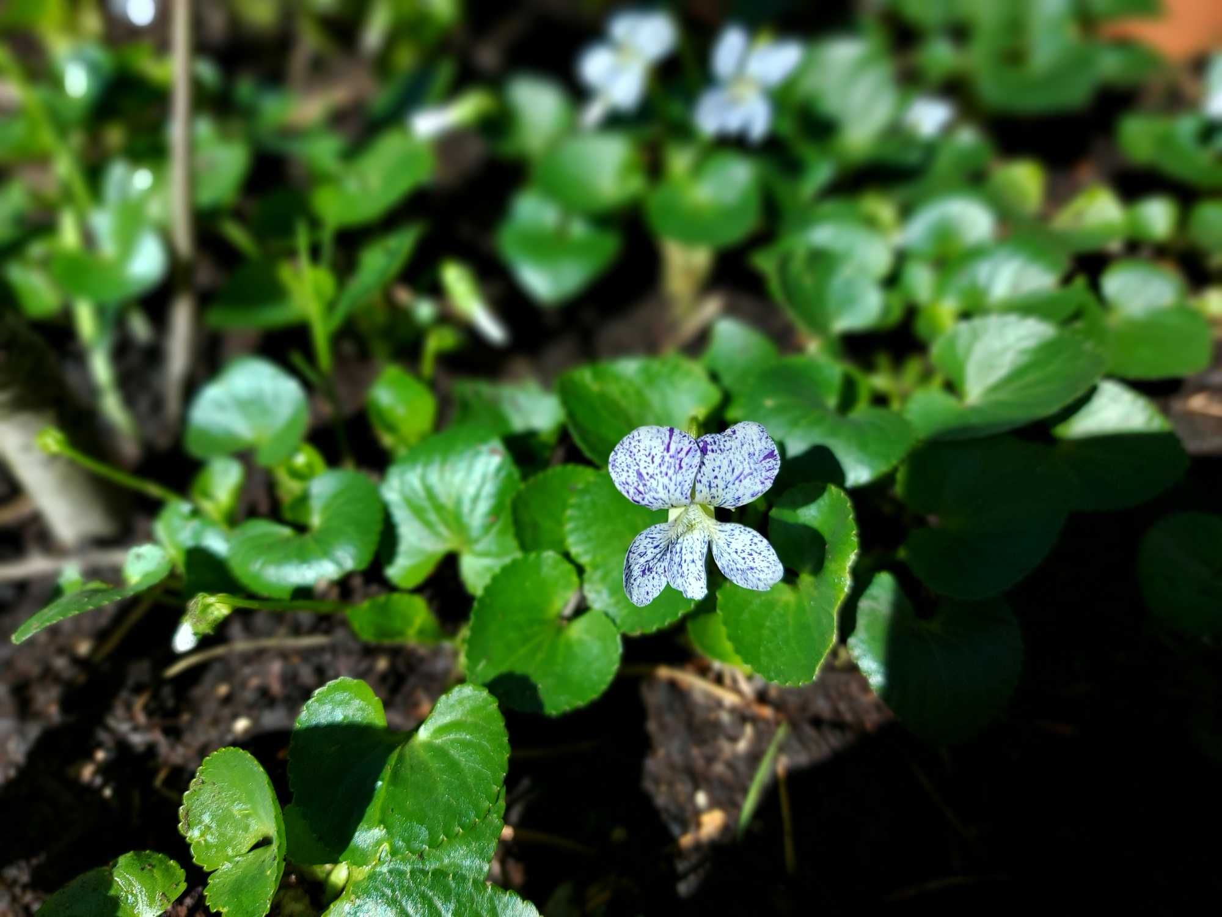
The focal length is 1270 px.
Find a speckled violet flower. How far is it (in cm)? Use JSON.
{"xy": [693, 507], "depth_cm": 18.1}
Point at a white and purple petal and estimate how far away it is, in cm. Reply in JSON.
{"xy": [655, 466], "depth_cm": 17.3}
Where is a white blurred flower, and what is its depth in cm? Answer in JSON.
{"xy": [744, 84], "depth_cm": 29.1}
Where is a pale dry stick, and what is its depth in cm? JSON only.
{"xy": [244, 648], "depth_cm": 22.4}
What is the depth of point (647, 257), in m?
0.336
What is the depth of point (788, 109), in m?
0.325
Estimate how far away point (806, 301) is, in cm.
24.6
